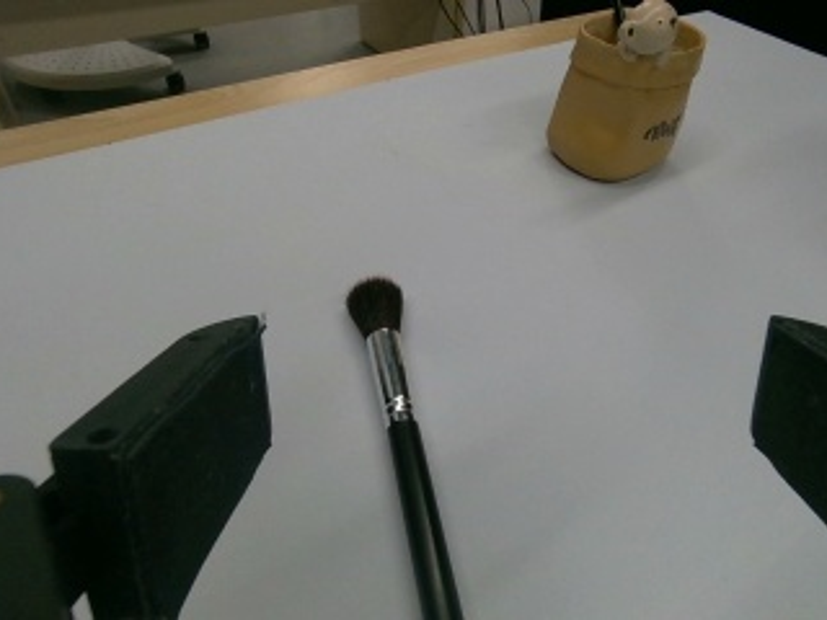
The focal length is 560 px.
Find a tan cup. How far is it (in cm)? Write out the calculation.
Pixel: (618, 114)
Edge pixels: (566, 77), (680, 113)
Apparent size = √((680 − 566)² + (113 − 77)²) = 120 px
Actual size ≈ 7.0 cm
Distance from the camera = focal length × actual size / apparent size = 560 × 7.0 / 120 = 32.7 cm
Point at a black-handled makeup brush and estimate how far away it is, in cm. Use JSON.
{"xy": [373, 303], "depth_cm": 24.6}
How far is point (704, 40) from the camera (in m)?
0.322
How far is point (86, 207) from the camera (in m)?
0.304
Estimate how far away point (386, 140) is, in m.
0.374
